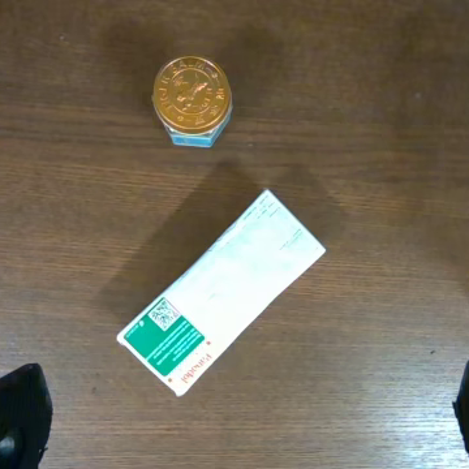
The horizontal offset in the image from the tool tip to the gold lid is 3 cm left.
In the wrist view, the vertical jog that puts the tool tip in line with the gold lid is 4 cm up.
